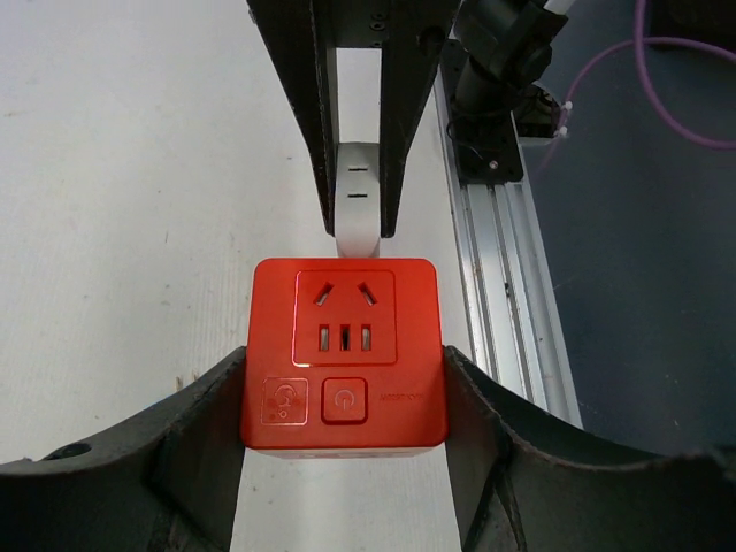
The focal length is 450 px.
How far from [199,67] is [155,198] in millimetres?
170

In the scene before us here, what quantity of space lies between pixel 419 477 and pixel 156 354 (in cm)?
23.6

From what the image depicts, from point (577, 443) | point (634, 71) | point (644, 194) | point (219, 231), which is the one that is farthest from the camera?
point (634, 71)

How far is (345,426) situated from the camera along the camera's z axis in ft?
0.412

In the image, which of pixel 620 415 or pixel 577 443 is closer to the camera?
pixel 577 443

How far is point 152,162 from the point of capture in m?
0.432

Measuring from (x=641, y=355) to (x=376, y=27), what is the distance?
0.412 m

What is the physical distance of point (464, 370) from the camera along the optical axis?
119 millimetres

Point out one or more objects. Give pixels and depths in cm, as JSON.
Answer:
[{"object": "cube", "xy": [343, 354], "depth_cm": 13.4}, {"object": "plug", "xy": [359, 213], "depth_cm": 16.0}]

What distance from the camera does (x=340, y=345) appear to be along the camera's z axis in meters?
0.136

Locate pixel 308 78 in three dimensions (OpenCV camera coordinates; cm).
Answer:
(-2.1, -6.3, 13.9)

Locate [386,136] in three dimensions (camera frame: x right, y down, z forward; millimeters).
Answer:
(4, -50, 155)

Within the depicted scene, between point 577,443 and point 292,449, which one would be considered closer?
point 577,443

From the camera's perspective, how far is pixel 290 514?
33.6 cm

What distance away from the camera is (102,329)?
1.206ft

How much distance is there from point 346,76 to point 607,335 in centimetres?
39.0

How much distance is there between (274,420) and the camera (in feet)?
0.413

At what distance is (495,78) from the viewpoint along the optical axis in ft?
1.394
